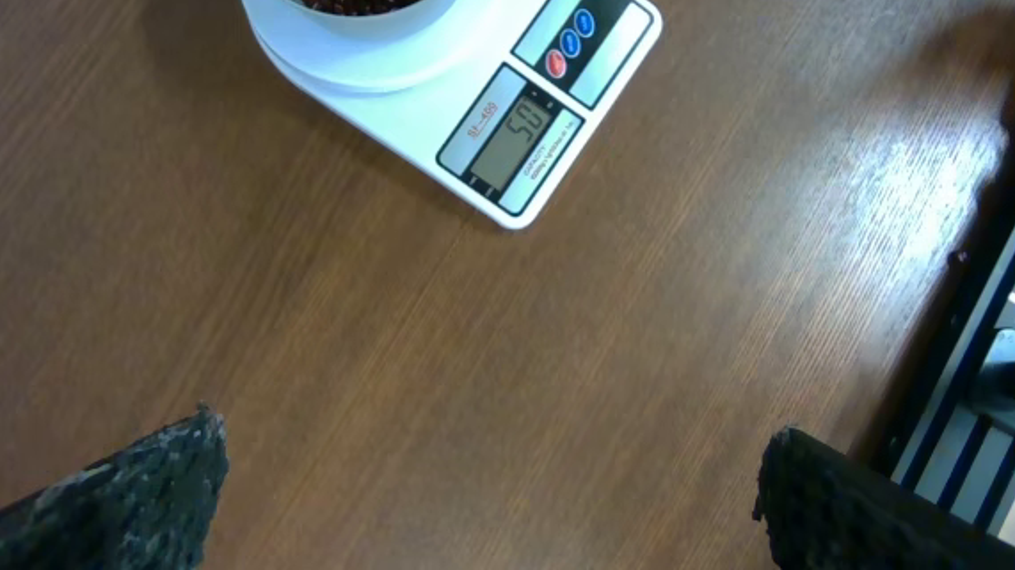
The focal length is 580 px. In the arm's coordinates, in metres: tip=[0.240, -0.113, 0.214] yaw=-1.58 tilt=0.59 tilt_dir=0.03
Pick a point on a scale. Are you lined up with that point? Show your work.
Scale: pixel (479, 87)
Spot straight below the gripper: (511, 368)
Error right in the picture ~ -0.018 m
Error up in the picture ~ 0.151 m
Picture right, in the arm's axes = (cos(yaw), sin(yaw)) = (cos(-1.58), sin(-1.58)) = (-0.009, -1.000)
Picture up, in the arm's axes = (-sin(yaw), cos(yaw)) = (1.000, -0.009)
Move = error right * picture right + error up * picture up = -0.018 * (-0.009, -1.000) + 0.151 * (1.000, -0.009) = (0.151, 0.017) m
New position = tip + move = (0.240, -0.113) + (0.151, 0.017) = (0.391, -0.096) m
Distance to move = sqrt(0.151**2 + 0.017**2) = 0.152 m
Lined up (within 0.02 m)? 0.152 >= 0.02, so no
